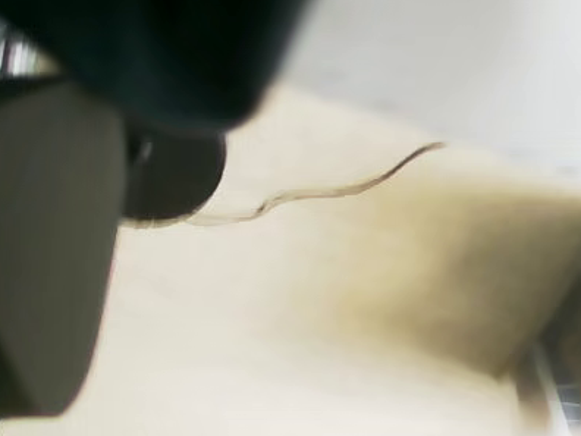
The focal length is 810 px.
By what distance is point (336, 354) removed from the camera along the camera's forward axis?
1336 mm

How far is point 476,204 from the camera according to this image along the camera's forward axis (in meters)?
1.161

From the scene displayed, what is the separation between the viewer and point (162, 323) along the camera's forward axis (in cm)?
131.3

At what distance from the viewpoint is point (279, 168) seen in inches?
44.72

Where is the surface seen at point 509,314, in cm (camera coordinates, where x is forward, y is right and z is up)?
(127.1, 35.7, -15.7)

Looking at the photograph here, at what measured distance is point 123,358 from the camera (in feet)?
4.442

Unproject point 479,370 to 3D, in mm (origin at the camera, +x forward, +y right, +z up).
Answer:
(1338, 321, -257)

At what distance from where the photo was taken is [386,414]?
4.598ft

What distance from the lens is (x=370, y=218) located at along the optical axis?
1.189 metres

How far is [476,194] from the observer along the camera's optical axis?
115.1 centimetres

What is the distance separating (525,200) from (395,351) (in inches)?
13.70

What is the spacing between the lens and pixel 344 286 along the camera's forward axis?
1.262 m

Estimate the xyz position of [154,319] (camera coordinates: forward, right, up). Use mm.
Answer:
(1310, -202, -155)
